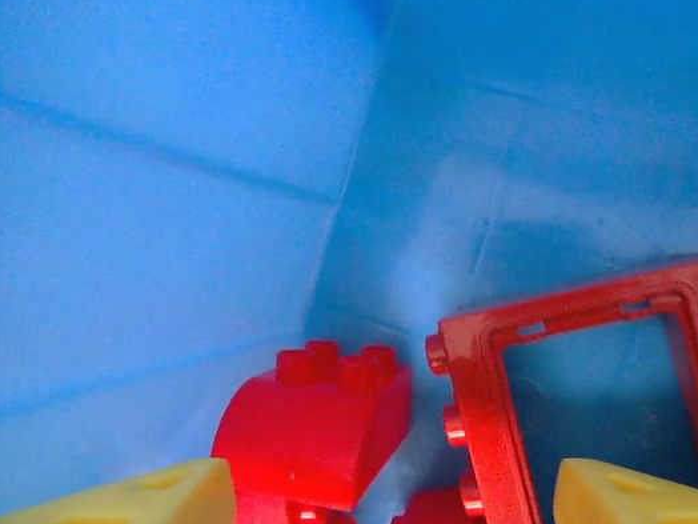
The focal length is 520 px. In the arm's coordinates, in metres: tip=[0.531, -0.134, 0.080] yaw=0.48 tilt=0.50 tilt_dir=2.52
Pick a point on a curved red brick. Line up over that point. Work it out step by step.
Curved red brick: at (313, 419)
Where the gripper would land: (436, 423)
Gap right in the image ≈ -0.022 m
Gap up in the image ≈ 0.008 m
Image right, in the arm's axes = (cos(yaw), sin(yaw)) = (cos(0.48), sin(0.48)) = (0.887, 0.462)
Image up, in the arm's axes = (-sin(yaw), cos(yaw)) = (-0.462, 0.887)
Move = gap right × image right + gap up × image up = -0.022 × (0.887, 0.462) + 0.008 × (-0.462, 0.887) = (-0.023, -0.003) m
Goal = tip + move = (0.531, -0.134) + (-0.023, -0.003) = (0.508, -0.137) m
Distance to move = √((-0.023)² + (-0.003)²) = 0.023 m
Lined up already (within 0.02 m)? 0.023 ≥ 0.02, so no
